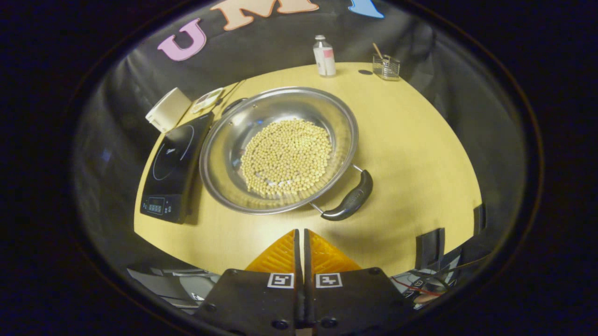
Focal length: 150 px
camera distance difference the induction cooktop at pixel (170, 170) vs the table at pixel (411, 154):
3.8 cm
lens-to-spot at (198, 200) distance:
28.9 cm
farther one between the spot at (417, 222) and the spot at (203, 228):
the spot at (203, 228)
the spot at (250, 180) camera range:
27.7 cm
